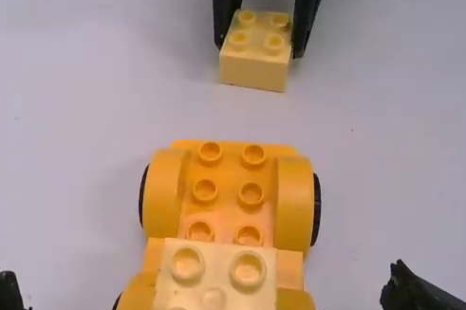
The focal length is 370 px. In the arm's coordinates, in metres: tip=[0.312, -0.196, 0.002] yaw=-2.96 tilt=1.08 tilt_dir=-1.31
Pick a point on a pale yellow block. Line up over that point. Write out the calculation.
Pale yellow block: at (214, 301)
Going straight down, the gripper lands at: (200, 294)
Error right in the picture ~ 0.004 m
Error up in the picture ~ -0.002 m
Picture right, in the arm's axes = (cos(yaw), sin(yaw)) = (cos(-2.96), sin(-2.96)) = (-0.984, -0.181)
Picture up, in the arm's axes = (-sin(yaw), cos(yaw)) = (0.181, -0.984)
Move = error right * picture right + error up * picture up = 0.004 * (-0.984, -0.181) + (-0.002) * (0.181, -0.984) = (-0.004, 0.001) m
Target = tip + move = (0.312, -0.196) + (-0.004, 0.001) = (0.308, -0.195) m
Length of the move = sqrt((-0.004)**2 + 0.001**2) = 0.004 m
Lined up before moving (within 0.02 m)? 0.004 < 0.02, so yes
